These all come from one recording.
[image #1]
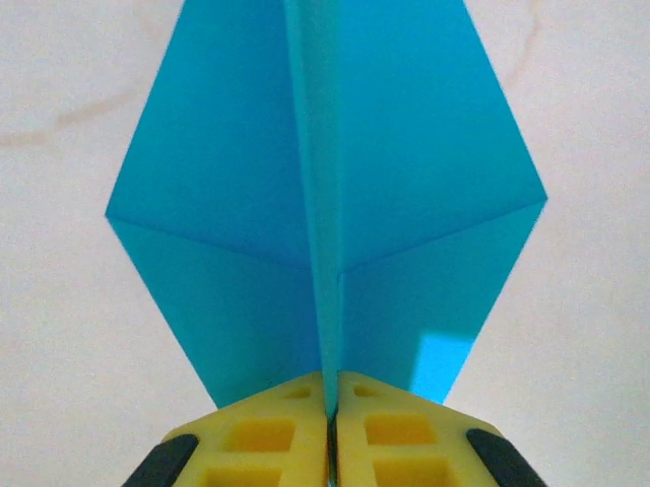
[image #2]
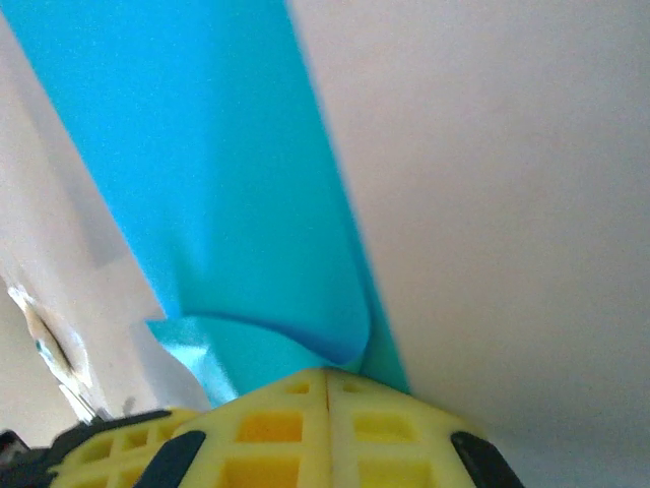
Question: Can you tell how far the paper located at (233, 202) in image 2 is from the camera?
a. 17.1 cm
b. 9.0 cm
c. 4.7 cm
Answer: b. 9.0 cm

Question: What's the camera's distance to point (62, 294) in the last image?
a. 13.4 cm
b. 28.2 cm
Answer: b. 28.2 cm

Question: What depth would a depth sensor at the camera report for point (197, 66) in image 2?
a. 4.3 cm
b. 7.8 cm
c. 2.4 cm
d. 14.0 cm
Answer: b. 7.8 cm

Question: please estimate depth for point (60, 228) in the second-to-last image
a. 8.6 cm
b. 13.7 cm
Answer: b. 13.7 cm

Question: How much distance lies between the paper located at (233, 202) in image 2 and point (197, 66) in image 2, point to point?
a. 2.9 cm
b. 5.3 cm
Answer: a. 2.9 cm

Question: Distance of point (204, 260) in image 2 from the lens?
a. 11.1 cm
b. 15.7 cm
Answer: a. 11.1 cm

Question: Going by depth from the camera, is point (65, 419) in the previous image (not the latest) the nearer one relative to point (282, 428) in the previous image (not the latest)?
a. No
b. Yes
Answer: a. No

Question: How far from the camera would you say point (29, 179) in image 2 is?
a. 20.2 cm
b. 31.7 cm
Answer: a. 20.2 cm

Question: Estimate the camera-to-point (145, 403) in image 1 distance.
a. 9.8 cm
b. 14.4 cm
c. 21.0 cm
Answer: b. 14.4 cm

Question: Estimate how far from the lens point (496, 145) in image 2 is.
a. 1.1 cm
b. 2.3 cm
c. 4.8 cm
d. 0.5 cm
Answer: c. 4.8 cm

